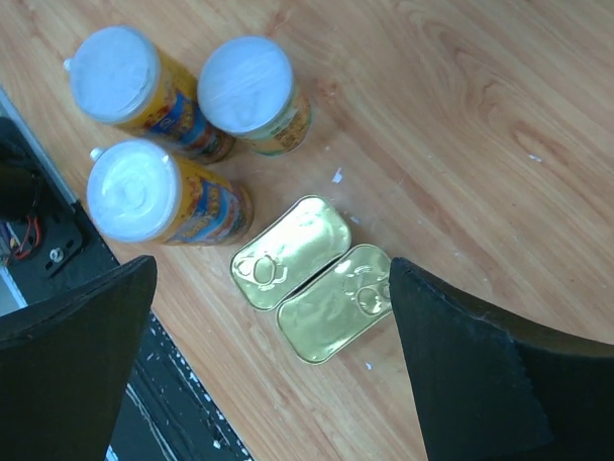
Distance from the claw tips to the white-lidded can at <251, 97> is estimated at 18 centimeters.
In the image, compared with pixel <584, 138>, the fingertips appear lower.
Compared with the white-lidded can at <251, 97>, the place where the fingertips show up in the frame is lower.
